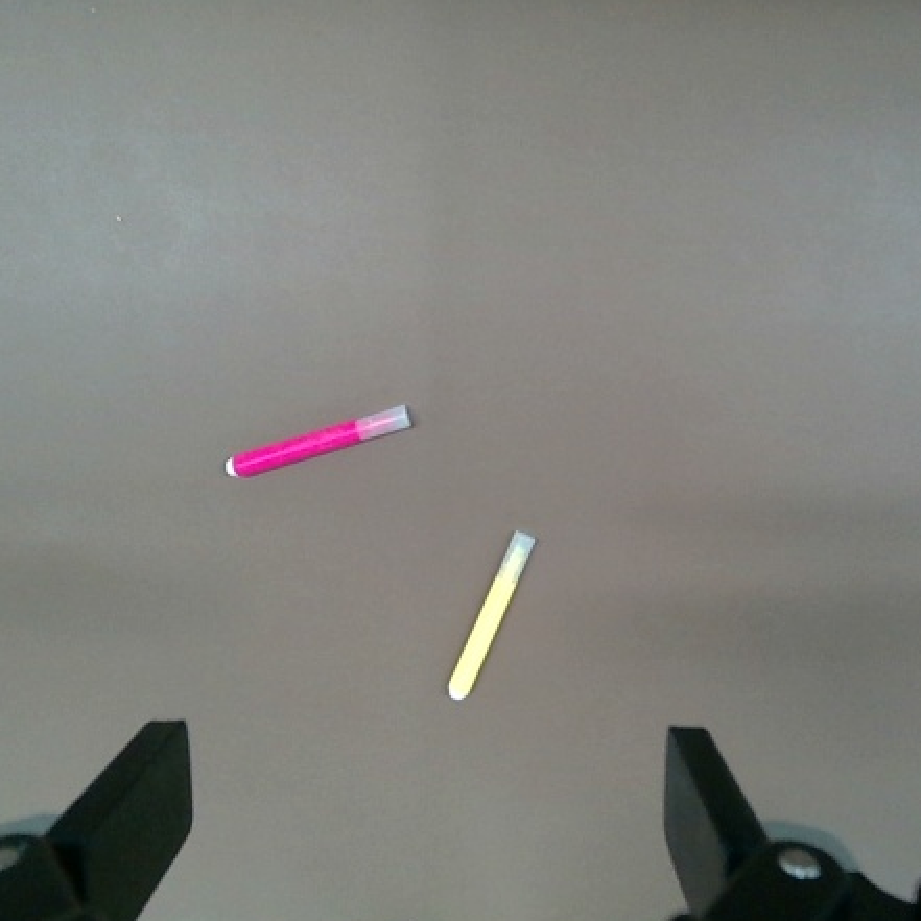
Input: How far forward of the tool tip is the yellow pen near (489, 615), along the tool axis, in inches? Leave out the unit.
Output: 16.1
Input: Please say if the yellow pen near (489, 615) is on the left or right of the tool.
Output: right
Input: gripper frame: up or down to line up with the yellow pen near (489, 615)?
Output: down
